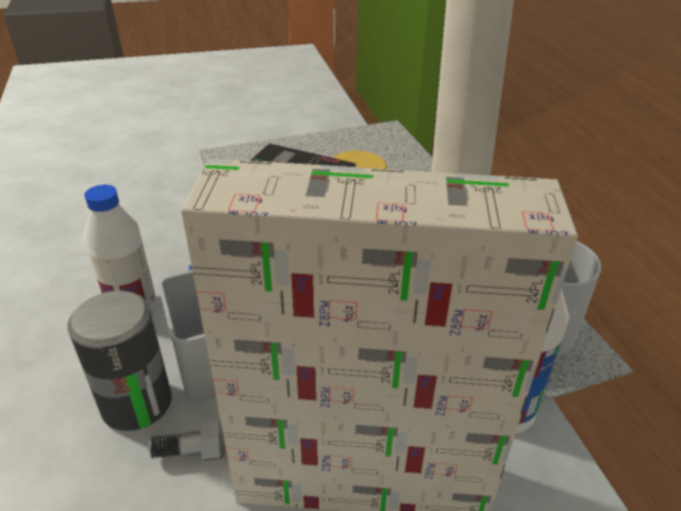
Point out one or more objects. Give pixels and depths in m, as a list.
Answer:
- box [372, 327]: 0.367 m
- bottle [116, 246]: 0.610 m
- bolt [190, 443]: 0.530 m
- can [121, 359]: 0.505 m

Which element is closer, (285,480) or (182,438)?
(285,480)

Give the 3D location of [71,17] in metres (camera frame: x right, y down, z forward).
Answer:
(-0.934, -0.828, 2.131)

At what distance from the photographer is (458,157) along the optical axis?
523mm

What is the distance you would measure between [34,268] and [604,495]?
2.213 ft

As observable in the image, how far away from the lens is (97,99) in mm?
1129

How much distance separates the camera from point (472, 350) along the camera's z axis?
14.63 inches

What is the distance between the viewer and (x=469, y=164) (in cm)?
52.5

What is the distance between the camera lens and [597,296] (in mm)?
2046

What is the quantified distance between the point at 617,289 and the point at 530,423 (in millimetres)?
1712

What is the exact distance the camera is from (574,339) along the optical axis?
2.081 ft

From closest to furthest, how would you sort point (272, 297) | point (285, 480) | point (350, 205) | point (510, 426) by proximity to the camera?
point (350, 205) < point (272, 297) < point (510, 426) < point (285, 480)

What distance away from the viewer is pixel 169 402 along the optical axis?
0.58 metres

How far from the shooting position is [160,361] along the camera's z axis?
55.0 cm

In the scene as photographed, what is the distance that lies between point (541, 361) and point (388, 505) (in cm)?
17.3

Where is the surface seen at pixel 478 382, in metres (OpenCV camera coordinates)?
(0.090, 0.083, 0.390)

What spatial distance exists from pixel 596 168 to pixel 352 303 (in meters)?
2.68

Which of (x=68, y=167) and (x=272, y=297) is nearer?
(x=272, y=297)
